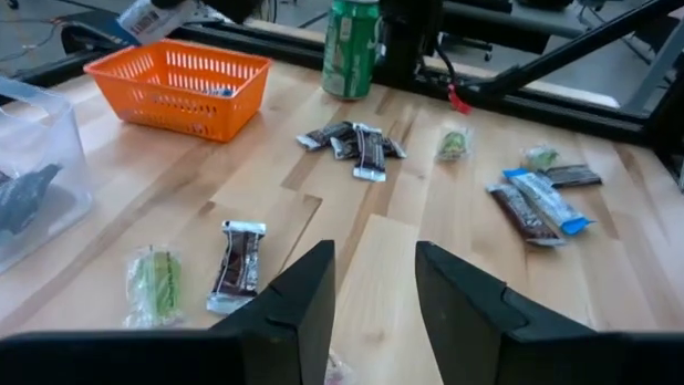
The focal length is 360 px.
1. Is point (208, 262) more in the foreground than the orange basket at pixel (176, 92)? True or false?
True.
